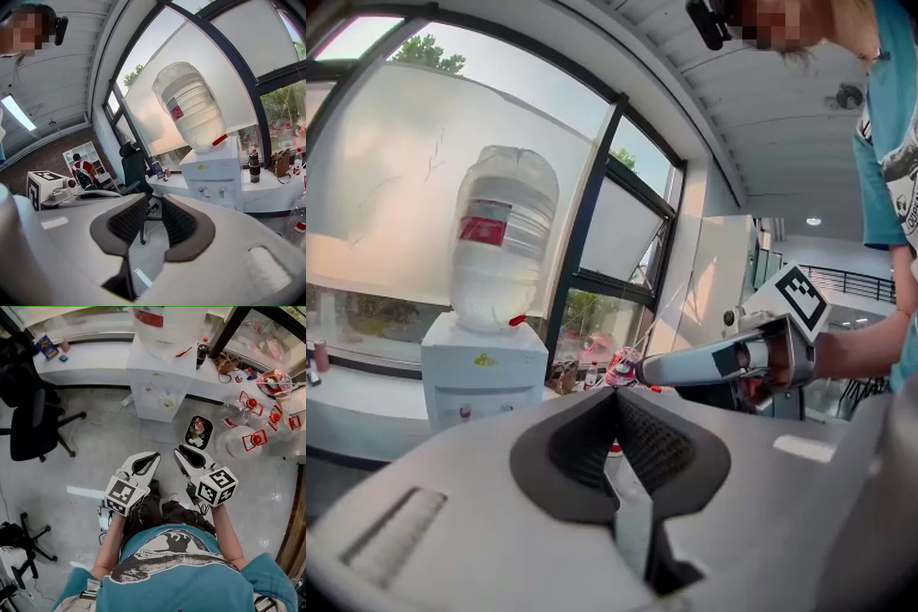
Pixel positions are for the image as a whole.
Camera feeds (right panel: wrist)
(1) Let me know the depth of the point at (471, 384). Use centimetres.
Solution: 33.3
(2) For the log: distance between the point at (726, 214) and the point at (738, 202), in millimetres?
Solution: 624
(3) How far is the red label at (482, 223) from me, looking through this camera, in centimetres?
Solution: 32.7
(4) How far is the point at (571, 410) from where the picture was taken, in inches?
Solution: 3.0
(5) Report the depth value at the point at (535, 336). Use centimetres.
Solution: 51.8
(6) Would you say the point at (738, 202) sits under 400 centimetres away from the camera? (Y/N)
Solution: Y
